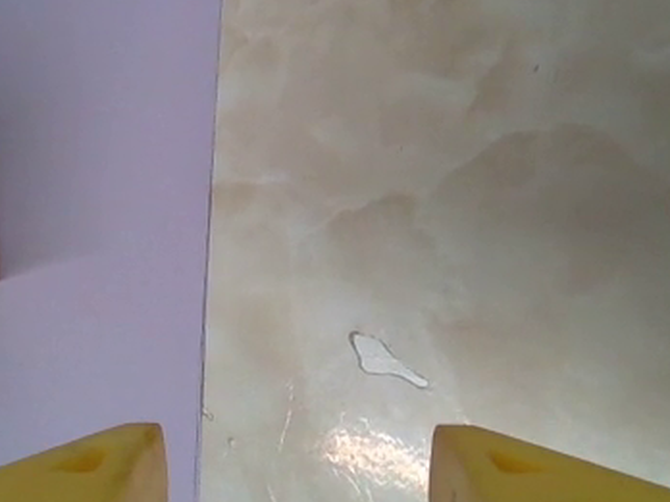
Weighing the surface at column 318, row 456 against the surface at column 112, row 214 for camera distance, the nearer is the surface at column 318, row 456.
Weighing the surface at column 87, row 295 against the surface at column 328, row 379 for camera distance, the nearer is the surface at column 328, row 379.
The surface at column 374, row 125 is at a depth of 13.7 cm.
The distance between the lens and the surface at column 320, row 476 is 15.5 cm.
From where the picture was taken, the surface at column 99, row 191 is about 18.0 cm away.
